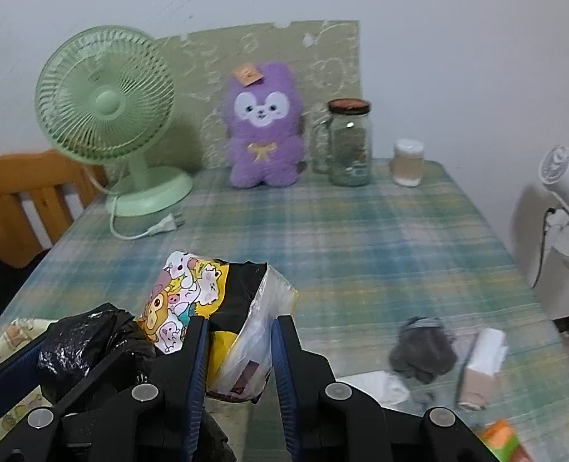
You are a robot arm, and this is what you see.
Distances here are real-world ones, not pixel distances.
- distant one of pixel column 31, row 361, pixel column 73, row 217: pixel column 73, row 217
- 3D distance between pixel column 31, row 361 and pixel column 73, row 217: 30.4 in
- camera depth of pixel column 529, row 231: 30.1 in
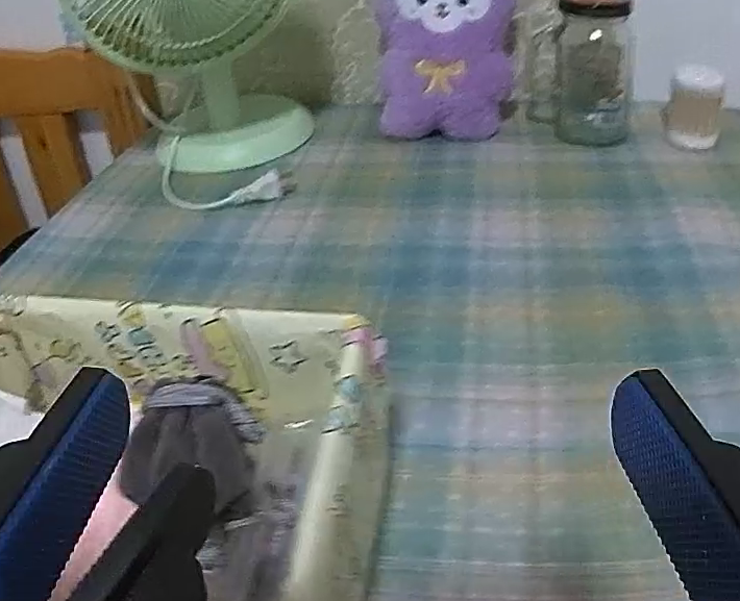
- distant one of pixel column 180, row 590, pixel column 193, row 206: pixel column 193, row 206
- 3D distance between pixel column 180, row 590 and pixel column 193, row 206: 19.2 in
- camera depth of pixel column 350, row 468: 8.4 in
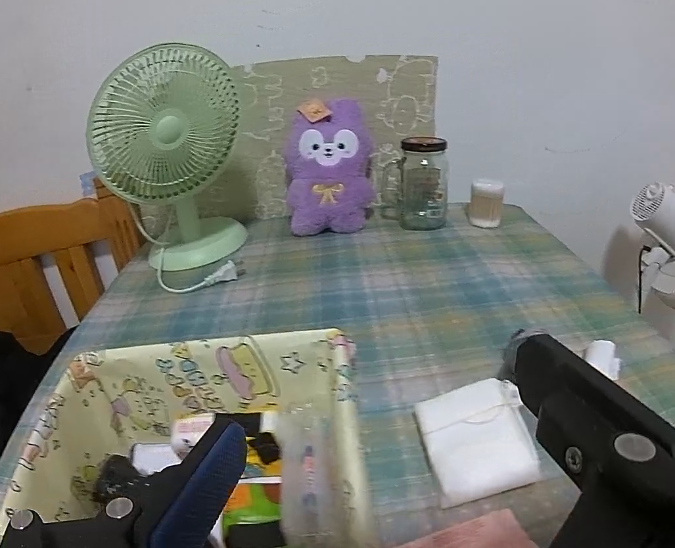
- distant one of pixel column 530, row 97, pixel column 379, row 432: pixel column 530, row 97
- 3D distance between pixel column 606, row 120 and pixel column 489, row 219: 14.6 in
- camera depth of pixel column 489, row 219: 24.5 in
